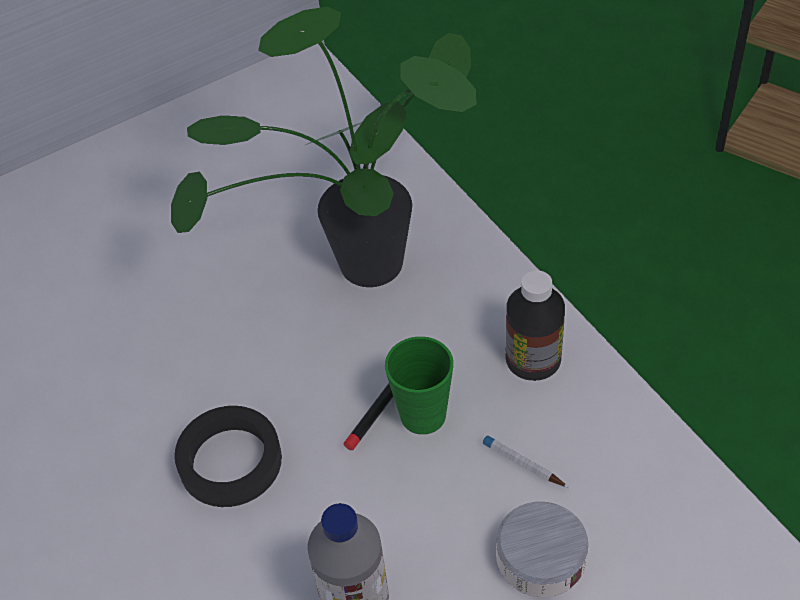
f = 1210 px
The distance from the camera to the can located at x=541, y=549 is 1.1 meters.
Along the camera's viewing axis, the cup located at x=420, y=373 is 1.2 meters out.
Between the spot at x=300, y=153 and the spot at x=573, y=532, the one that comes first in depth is the spot at x=573, y=532.
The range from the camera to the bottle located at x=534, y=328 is 1.2 meters.
